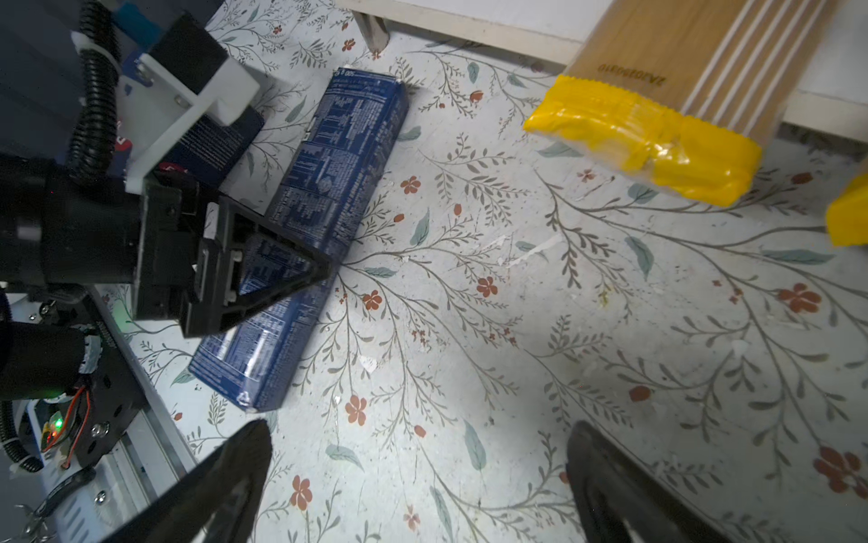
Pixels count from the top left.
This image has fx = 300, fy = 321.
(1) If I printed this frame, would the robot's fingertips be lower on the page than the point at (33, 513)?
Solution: no
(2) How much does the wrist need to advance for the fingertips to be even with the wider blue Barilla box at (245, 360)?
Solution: 10.6 cm
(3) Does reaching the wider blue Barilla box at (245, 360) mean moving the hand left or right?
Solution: left
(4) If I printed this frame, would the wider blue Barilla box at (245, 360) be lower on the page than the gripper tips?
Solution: no
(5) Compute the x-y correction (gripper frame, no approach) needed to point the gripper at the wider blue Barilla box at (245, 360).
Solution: left by 12.9 cm, down by 6.8 cm
